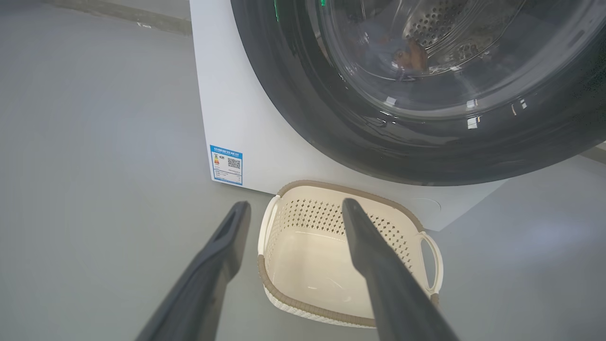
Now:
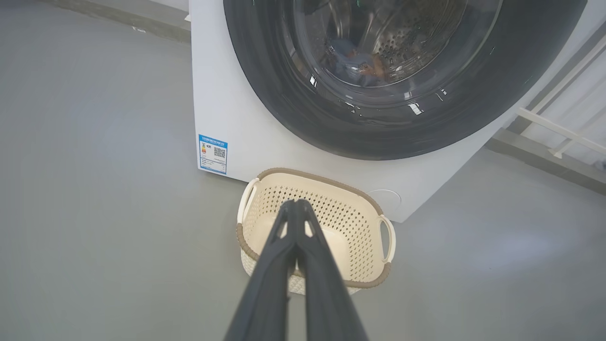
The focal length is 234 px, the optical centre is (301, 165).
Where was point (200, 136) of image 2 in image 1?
[212, 147]
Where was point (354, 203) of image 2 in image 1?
[388, 216]
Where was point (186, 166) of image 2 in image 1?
[199, 176]
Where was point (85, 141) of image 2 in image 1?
[92, 154]
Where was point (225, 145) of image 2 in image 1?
[240, 155]
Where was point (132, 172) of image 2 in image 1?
[142, 187]
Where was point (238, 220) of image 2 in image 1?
[259, 251]
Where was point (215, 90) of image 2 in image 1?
[225, 97]
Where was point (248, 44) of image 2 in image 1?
[261, 41]
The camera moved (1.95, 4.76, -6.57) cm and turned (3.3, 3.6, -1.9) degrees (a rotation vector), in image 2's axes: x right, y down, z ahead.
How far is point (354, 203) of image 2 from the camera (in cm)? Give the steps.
Match in image 1: (388, 216)
Lens distortion: small
Without the rotation = (388, 216) rotated by (-3.3, -3.6, 1.9) degrees = (371, 232)
Parallax in y = 232 - 203 = 29 px
Pixels from centre = 232 - 165 = 67 px
Depth = (focal length * move down - pixels from centre * move ahead) / parallax = (234 * 4.76 - 67 * (-6.57)) / 29 = (1113.84 - (-440.19)) / 29 = 1554.03 / 29 = 53.6 cm
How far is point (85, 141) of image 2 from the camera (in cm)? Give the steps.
Match in image 1: (92, 154)
Lens distortion: too large to triangulate
Depth: about 56.9 cm
